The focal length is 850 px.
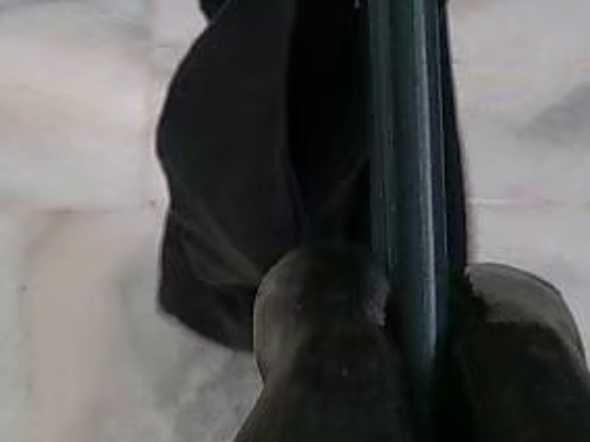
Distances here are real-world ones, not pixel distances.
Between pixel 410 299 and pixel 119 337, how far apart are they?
2.550ft

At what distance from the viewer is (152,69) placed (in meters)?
0.941

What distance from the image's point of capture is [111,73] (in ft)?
3.070

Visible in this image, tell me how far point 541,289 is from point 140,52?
2.973 feet

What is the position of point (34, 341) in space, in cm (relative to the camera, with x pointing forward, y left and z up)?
(82.1, 24.9, -11.7)

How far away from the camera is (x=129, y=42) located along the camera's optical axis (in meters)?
0.951

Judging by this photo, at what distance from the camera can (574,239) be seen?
0.918 meters

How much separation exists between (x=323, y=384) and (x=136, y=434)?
2.526 feet

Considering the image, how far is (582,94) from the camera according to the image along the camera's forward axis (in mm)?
990

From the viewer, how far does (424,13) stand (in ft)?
0.299

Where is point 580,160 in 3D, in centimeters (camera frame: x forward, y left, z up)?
(95.5, -33.1, 6.9)

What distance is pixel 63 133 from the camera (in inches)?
35.66

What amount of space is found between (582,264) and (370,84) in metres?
0.874

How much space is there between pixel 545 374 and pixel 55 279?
2.700ft

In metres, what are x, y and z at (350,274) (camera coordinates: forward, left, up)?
(0.080, -0.005, -0.005)

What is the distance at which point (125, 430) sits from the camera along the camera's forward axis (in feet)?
2.613

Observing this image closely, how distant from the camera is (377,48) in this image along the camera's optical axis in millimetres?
92
